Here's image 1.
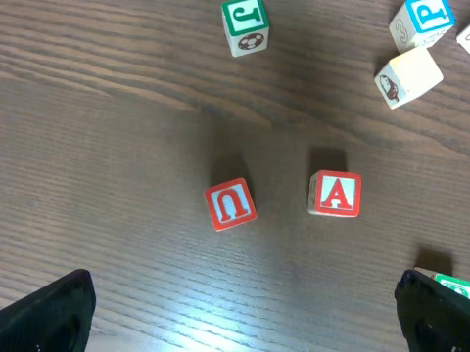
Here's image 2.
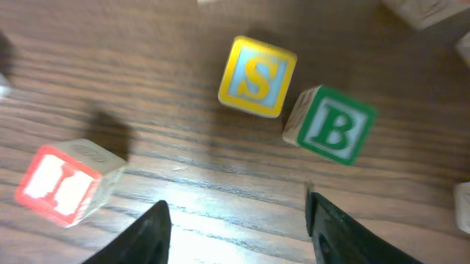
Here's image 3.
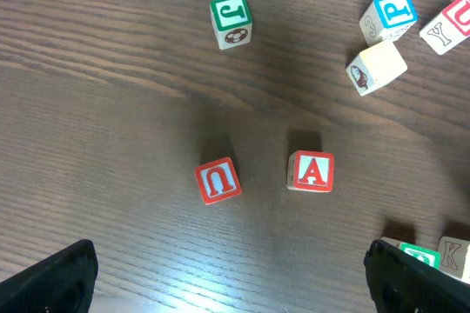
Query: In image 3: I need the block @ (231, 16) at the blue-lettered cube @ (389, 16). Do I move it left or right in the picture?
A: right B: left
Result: A
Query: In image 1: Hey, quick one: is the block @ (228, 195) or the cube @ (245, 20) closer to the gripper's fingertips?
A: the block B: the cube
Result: A
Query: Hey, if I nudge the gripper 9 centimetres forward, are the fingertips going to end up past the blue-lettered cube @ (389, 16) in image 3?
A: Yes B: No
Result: B
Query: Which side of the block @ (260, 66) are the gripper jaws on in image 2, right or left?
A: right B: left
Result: B
